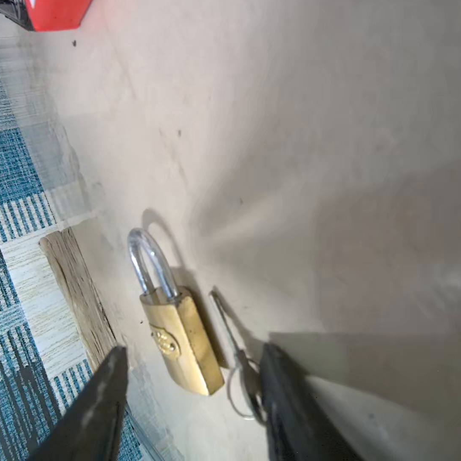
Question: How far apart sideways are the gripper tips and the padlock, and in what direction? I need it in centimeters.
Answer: 0.6 cm to the left

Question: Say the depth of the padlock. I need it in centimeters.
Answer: 11.9 cm

